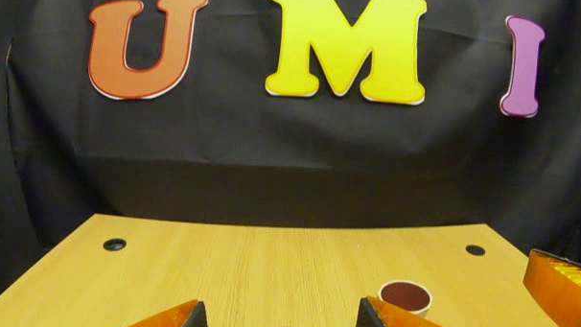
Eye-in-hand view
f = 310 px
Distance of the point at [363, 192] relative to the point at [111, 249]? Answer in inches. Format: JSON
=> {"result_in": 21.6}
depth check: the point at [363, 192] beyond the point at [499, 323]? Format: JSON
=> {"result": true}
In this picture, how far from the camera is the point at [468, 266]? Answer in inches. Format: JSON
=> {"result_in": 20.9}
